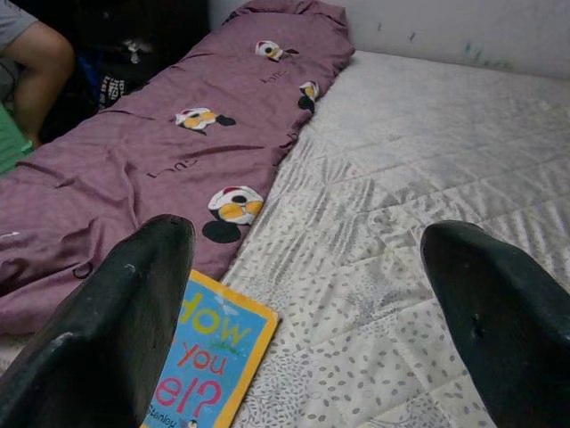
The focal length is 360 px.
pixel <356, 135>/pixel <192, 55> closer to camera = pixel <356, 135>
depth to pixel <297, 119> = 81.8 centimetres
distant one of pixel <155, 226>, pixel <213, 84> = pixel <213, 84>
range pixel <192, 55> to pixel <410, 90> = 64.6 centimetres
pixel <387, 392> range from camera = 39.2 centimetres
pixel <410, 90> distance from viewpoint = 102.0 centimetres
